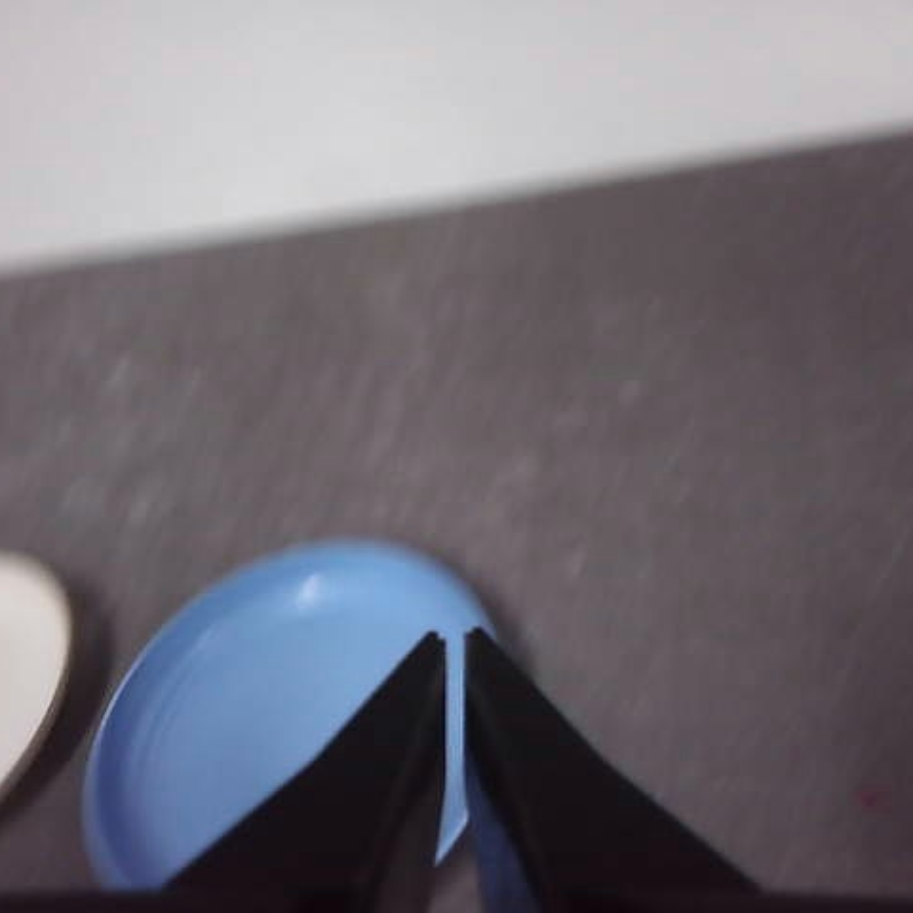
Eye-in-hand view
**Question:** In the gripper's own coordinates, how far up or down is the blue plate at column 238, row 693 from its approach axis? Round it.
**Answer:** down 20 centimetres

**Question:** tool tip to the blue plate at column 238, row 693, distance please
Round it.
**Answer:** ~34 centimetres

